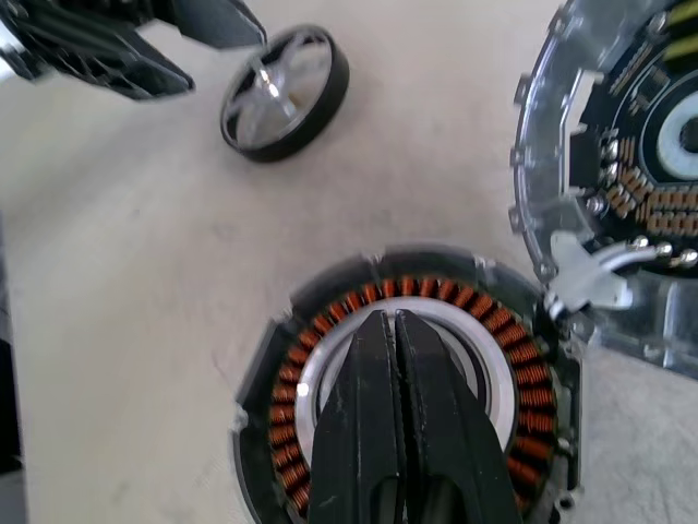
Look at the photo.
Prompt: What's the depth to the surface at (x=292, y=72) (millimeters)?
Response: 231

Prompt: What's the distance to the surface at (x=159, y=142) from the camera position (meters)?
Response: 0.305

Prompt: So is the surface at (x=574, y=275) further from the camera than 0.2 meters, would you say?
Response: no

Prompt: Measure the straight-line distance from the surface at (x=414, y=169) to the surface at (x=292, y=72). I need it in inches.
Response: 3.6

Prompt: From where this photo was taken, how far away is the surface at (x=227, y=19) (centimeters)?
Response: 17.8

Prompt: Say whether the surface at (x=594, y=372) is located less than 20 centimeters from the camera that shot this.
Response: yes

